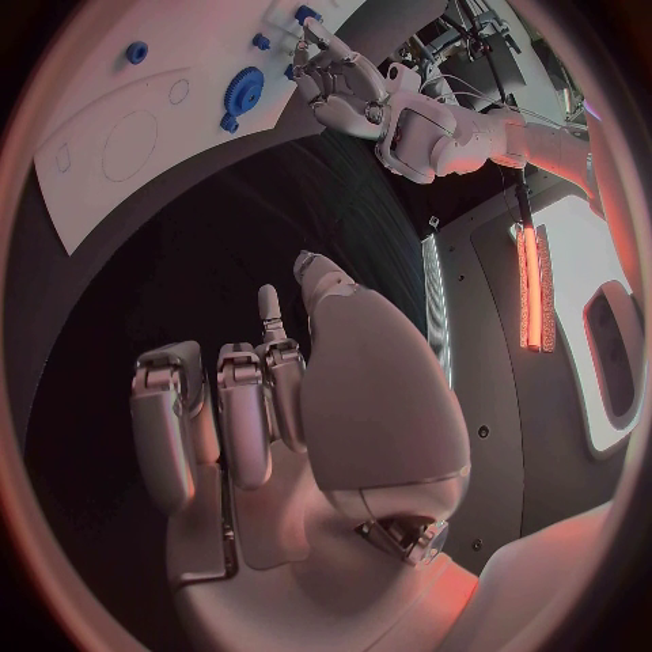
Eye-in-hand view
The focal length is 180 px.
Prompt: From this vantage point, how far off is the spot at <427, 219>? Answer in centimeters. Roughly is fine.
Response: 259

Prompt: What's the z-distance of the spot at <462, 295> from the camera? Answer in centimeters. Roughly is fine.
Response: 168

Prompt: Work out how far the spot at <476, 283> is from the camera's viewpoint. Answer in centimeters. Roughly is fine.
Response: 157

Prompt: i need the depth for the spot at <462, 269>
Answer in centimeters. Roughly is fine.
Response: 182

